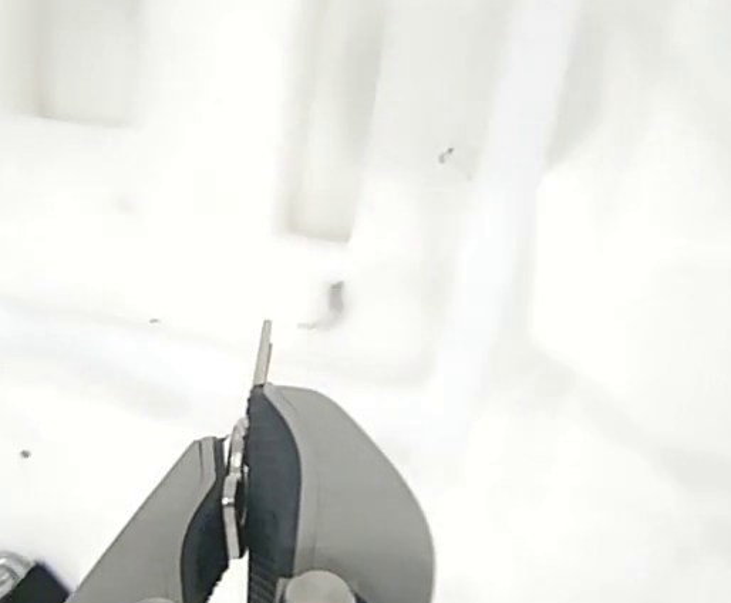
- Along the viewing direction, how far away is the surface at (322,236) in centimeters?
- It's about 21.0 centimetres away.
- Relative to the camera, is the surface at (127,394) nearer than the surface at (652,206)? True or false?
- False.
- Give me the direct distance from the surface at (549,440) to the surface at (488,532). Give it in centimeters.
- Around 4.2 centimetres.
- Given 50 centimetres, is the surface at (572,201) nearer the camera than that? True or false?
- True.
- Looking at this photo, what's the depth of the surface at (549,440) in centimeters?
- 24.0 centimetres from the camera.
